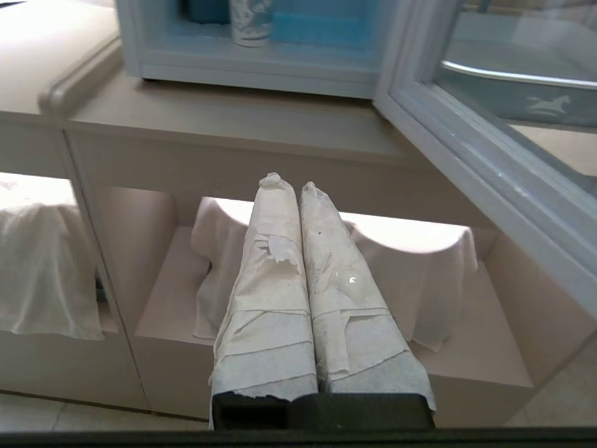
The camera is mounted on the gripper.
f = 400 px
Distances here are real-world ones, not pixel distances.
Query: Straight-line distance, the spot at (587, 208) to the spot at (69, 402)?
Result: 125 centimeters
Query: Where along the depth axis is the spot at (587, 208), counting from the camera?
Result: 31 centimeters
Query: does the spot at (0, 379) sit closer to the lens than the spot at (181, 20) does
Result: No
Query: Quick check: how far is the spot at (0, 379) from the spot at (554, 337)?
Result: 131 centimeters
